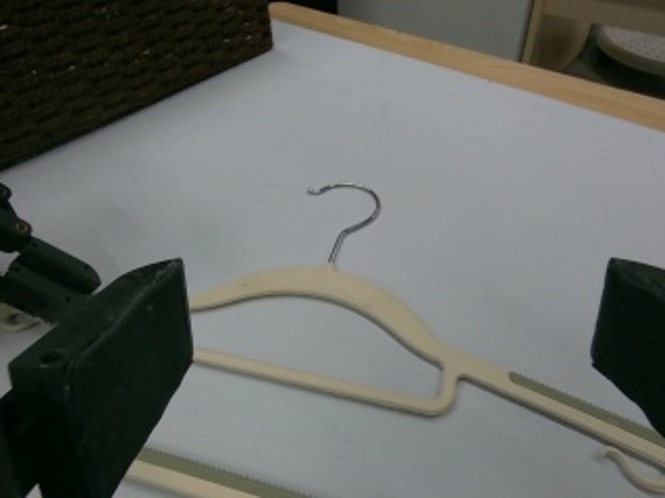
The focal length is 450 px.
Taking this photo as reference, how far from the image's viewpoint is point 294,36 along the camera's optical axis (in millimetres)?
509

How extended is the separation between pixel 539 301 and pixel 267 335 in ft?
0.466

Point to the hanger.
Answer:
(327, 283)

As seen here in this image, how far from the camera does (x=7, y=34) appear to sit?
31.8cm

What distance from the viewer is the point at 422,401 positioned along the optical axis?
0.197 meters

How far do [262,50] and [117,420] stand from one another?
0.469 metres

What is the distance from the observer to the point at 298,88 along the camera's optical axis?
1.377 ft

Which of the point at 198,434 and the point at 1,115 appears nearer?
the point at 198,434

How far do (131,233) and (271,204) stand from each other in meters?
0.091

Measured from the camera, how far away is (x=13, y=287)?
0.218 metres

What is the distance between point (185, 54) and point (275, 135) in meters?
0.131

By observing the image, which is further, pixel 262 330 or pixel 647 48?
pixel 647 48

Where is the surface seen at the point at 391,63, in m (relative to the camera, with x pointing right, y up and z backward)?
(0.059, 0.184, -0.444)

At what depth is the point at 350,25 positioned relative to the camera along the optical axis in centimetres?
55.7

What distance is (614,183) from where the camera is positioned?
29.3 centimetres

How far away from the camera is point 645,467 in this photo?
171 millimetres

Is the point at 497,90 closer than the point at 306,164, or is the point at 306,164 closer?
the point at 306,164

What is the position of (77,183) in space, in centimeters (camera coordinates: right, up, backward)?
(-18.6, 4.8, -33.7)
